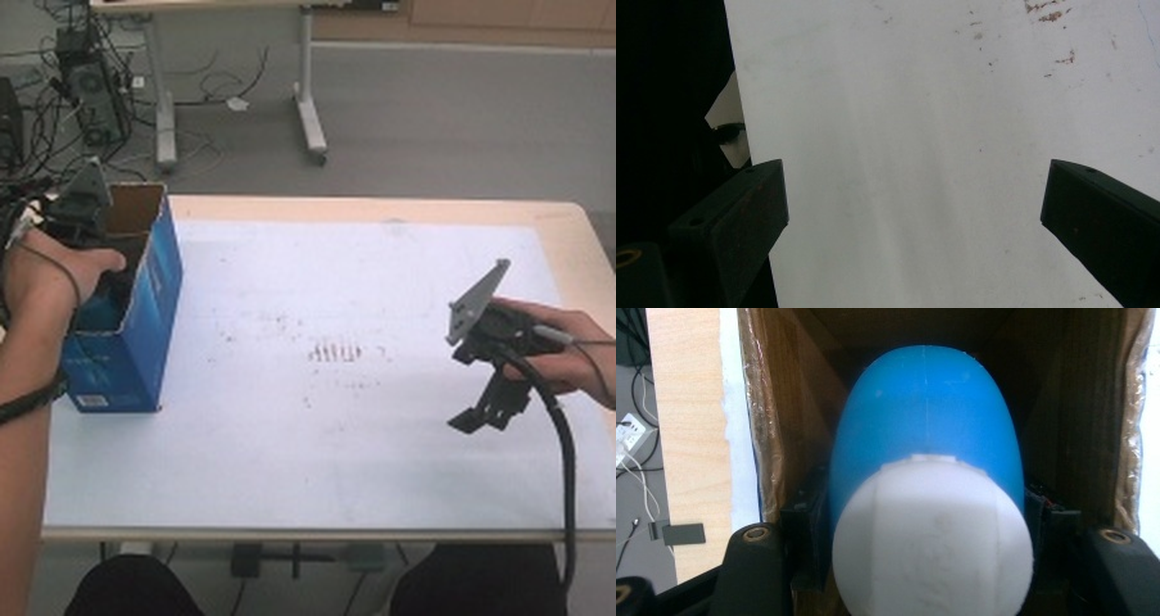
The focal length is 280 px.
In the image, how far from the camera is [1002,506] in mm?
60

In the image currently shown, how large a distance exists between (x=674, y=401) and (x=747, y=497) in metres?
0.120

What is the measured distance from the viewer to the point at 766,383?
0.253 ft

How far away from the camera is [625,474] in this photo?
0.997 meters

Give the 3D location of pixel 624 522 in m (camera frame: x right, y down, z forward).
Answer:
(-0.971, 0.218, 1.018)

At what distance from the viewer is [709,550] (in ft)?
0.925

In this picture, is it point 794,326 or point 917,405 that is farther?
point 794,326

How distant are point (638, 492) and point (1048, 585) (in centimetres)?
132.6

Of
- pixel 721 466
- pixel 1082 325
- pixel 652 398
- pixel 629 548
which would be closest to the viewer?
pixel 1082 325

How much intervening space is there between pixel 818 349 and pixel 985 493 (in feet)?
0.313

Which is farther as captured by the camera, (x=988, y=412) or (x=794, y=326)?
(x=794, y=326)

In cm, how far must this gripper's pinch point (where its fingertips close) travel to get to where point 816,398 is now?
5.2

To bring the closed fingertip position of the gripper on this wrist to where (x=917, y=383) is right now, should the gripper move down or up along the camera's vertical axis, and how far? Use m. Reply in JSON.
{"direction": "up", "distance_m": 0.028}

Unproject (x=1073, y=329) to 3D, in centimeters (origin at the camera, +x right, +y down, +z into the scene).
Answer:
(5.9, -4.2, 8.7)

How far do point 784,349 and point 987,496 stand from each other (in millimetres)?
76

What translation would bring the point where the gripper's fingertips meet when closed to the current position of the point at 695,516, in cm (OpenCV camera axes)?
(-20.5, 4.7, 16.6)

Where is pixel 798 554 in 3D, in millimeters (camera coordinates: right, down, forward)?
(-22, 23, 70)

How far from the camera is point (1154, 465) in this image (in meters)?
0.221

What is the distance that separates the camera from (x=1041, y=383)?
0.110 metres

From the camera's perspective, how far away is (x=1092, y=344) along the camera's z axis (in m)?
0.078

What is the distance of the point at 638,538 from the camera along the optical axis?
3.343 ft

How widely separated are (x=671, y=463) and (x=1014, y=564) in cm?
32.8

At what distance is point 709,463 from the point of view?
0.893 feet

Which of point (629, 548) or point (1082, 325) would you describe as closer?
point (1082, 325)

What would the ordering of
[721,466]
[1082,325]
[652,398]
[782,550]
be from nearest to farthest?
[782,550], [1082,325], [721,466], [652,398]

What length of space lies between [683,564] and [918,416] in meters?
0.330

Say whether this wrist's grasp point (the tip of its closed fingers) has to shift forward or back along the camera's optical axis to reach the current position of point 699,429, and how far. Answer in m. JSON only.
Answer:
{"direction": "forward", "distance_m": 0.157}
